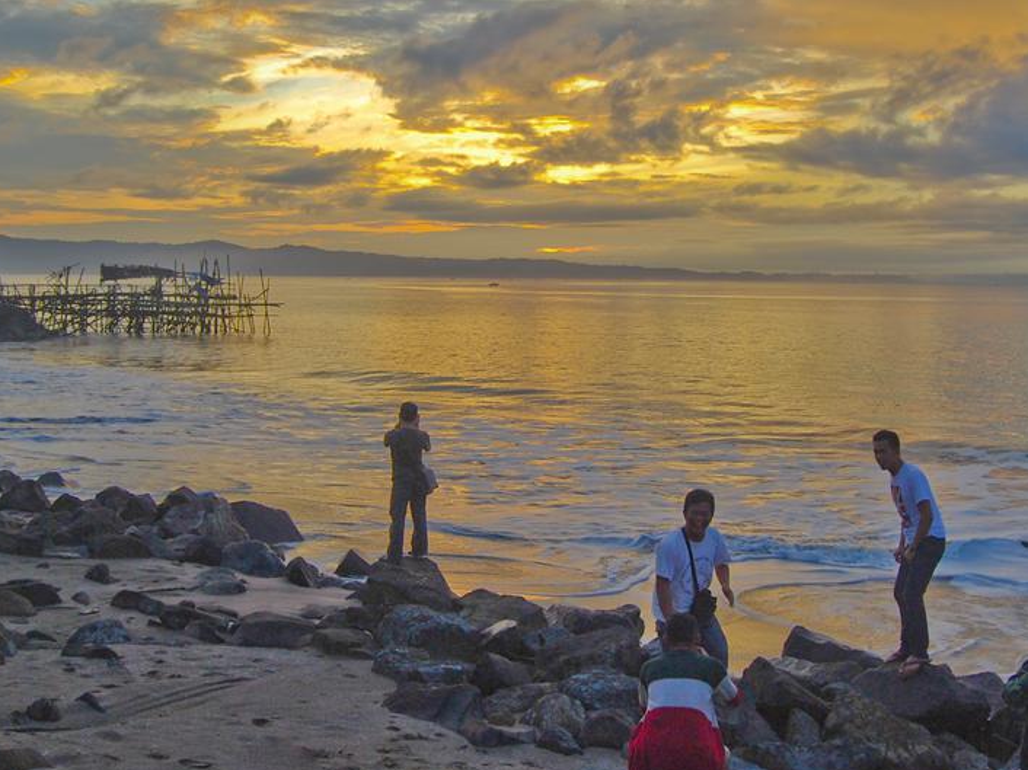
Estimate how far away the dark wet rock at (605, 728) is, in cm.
802.3
